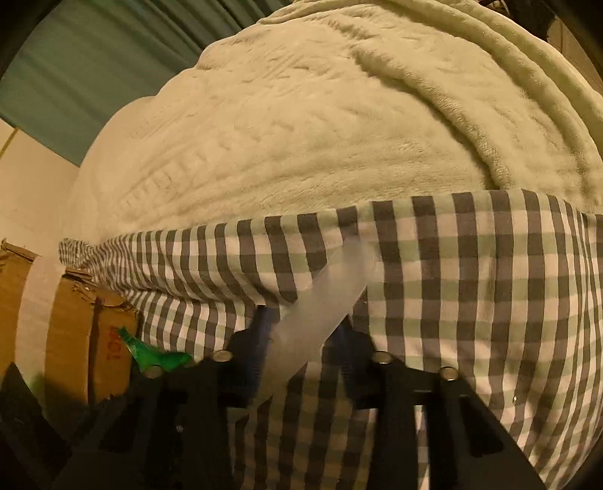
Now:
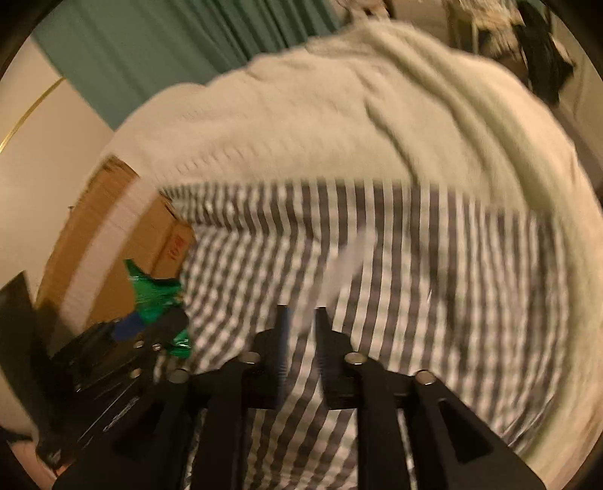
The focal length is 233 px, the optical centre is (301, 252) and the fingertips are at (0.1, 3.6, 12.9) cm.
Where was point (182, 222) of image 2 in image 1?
[111, 301]
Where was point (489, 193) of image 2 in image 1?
[583, 192]
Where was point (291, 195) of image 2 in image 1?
[248, 246]
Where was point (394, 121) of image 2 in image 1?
[407, 62]
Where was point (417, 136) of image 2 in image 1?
[453, 80]
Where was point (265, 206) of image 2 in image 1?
[211, 268]
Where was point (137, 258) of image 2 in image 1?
[66, 376]
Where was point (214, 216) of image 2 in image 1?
[153, 280]
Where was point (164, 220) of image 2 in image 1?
[81, 314]
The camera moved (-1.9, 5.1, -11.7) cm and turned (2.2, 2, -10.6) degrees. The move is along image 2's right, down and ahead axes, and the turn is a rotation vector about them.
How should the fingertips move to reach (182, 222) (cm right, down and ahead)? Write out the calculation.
Same point in image 1: (111, 301)
Lens distortion: too large to triangulate
Depth ~ 24.5 cm
Right of the camera ~ -13.8 cm
Down from the camera ~ -3.4 cm
Offset = (right, down, depth) - fingertips = (-13.8, -3.4, 24.5) - (0.1, 3.6, 12.9) = (-13.9, -7.0, 11.6) cm
Is that point where the fingertips would close? no
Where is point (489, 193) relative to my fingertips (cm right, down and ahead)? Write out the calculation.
Same point in image 1: (583, 192)
Lens distortion: too large to triangulate
Depth ~ 17.4 cm
Right of the camera ~ 19.2 cm
Down from the camera ~ -6.0 cm
Offset = (right, down, depth) - fingertips = (19.2, -6.0, 17.4) - (0.1, 3.6, 12.9) = (19.1, -9.6, 4.5) cm
Is that point where the fingertips would close? no
